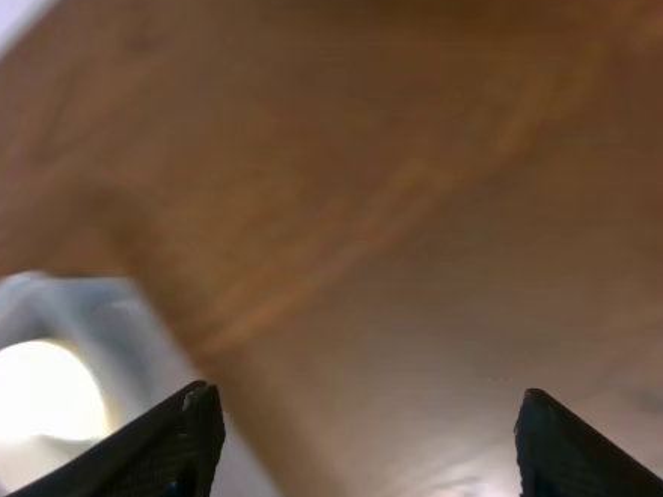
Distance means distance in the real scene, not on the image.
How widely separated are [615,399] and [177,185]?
1.190 feet

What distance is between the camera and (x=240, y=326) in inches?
15.53

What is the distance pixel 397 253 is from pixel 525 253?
8.9cm

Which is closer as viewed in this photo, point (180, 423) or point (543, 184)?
point (180, 423)

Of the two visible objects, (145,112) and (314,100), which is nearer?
(314,100)

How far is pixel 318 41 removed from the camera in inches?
14.48

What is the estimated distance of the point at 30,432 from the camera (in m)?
0.379

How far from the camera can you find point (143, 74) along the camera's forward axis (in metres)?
0.413

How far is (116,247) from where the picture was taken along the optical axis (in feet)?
1.398

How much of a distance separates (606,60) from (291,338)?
11.66 inches

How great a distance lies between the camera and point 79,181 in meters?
0.435

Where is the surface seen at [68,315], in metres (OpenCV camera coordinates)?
(-0.224, 0.057, 0.432)

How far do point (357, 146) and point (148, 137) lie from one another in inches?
7.05

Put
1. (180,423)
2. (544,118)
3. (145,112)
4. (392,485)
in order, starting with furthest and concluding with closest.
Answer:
(145,112) > (392,485) > (544,118) > (180,423)

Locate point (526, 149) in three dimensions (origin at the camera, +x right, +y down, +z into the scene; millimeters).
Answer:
(134, -68, 327)

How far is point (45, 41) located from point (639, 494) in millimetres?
524

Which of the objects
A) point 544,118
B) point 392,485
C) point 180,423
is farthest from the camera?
point 392,485

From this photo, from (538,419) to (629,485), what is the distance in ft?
0.080

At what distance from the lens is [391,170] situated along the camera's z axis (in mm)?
355

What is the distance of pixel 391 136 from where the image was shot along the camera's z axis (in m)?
0.354

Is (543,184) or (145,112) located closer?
(543,184)

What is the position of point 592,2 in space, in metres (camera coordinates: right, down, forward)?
(0.174, -0.164, 0.311)

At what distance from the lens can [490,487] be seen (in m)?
0.341
